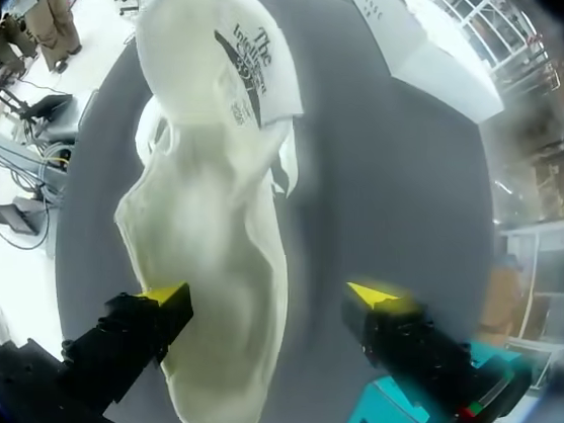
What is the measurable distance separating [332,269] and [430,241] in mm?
148

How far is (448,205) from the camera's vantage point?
241mm

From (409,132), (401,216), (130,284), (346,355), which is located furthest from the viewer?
(409,132)

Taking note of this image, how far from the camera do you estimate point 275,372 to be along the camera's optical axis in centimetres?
17.2

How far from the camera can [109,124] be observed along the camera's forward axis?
0.168 m

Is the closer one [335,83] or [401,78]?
[335,83]

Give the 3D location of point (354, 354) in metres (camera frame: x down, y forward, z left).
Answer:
(0.159, 0.190, -0.084)

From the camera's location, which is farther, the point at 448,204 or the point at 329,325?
the point at 448,204

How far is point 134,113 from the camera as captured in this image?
0.575ft

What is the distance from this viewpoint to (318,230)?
197 millimetres

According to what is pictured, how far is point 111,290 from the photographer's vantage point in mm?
151

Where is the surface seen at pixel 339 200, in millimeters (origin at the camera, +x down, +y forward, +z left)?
(-10, 205, -57)

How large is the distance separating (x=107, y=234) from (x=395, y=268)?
0.304 m

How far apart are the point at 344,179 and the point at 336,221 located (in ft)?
0.143

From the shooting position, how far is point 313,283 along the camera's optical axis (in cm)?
19.0

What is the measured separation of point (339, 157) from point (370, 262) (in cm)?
11.3

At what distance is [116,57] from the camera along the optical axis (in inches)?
6.91

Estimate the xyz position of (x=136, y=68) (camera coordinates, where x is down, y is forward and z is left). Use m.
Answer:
(-0.185, 0.180, 0.185)

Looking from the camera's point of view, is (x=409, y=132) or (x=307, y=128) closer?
(x=307, y=128)

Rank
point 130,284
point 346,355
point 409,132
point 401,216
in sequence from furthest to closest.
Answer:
1. point 409,132
2. point 401,216
3. point 346,355
4. point 130,284

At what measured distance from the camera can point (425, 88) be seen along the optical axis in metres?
0.256

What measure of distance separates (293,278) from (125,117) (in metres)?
0.246

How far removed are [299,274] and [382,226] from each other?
0.340 ft
